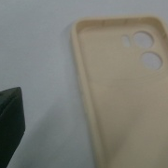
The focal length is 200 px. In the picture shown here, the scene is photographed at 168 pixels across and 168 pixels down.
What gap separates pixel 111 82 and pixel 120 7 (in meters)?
0.079

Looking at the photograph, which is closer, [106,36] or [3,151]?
[3,151]

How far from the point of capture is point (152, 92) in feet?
0.487

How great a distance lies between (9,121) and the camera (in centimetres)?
8.0

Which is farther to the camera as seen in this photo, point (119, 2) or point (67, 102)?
point (119, 2)

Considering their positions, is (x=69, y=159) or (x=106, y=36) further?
(x=106, y=36)

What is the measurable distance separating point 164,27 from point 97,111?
0.316 ft

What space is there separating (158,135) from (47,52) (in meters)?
0.100

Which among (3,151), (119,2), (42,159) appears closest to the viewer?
(3,151)

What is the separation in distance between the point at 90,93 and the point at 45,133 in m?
0.041

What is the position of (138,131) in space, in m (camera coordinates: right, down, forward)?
(0.037, 0.032, 0.136)

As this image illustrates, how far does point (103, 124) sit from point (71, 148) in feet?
0.087

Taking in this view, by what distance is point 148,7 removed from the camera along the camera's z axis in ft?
0.627

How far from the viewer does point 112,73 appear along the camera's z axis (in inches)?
6.02

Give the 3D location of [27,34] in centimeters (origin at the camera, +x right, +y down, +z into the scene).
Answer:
(-4.4, -3.9, 15.9)

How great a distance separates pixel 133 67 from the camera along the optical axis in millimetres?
157

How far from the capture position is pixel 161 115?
142 mm

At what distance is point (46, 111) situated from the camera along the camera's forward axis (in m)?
0.134

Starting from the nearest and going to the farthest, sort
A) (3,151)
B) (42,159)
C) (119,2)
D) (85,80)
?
(3,151), (42,159), (85,80), (119,2)

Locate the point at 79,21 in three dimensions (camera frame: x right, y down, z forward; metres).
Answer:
(-0.003, -0.052, 0.166)

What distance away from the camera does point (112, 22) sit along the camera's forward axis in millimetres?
172

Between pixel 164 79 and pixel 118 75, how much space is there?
0.036m

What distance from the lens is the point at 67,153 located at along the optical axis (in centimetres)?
12.4
